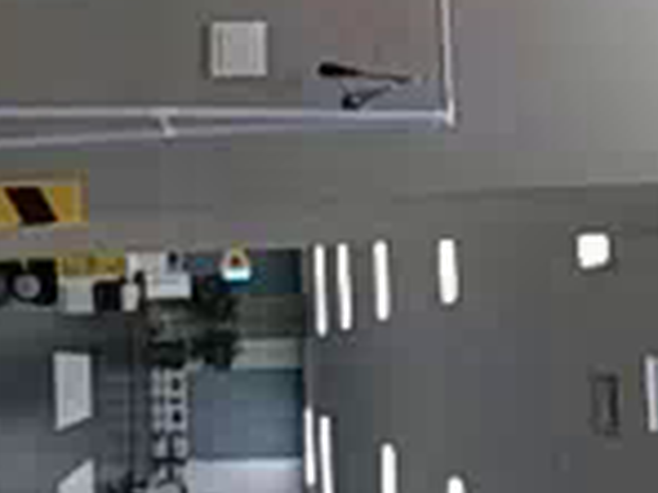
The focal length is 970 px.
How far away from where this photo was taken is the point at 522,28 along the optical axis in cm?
228.7

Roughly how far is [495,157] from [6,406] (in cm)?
342.8

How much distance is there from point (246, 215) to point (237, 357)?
303.29 inches

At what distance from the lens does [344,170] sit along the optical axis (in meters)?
2.205

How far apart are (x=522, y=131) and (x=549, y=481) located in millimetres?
3094

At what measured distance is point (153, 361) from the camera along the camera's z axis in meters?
9.329

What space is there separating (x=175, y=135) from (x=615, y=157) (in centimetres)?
94.6

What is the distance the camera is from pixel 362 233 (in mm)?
2735

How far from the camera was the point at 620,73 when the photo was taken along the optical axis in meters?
2.295

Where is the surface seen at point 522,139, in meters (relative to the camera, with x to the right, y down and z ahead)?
(0.399, -0.226, 2.253)

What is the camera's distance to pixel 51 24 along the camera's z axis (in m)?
2.179

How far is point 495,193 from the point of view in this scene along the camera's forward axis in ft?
7.492

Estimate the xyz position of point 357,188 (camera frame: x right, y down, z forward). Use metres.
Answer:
(0.052, -0.124, 2.204)

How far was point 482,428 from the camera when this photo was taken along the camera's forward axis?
604.6cm

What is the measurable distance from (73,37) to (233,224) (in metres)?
0.602

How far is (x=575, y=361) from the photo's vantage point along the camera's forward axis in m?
4.599

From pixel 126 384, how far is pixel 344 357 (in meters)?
2.137

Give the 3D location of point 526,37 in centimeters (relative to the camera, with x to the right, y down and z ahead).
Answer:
(40.9, -45.0, 228.6)
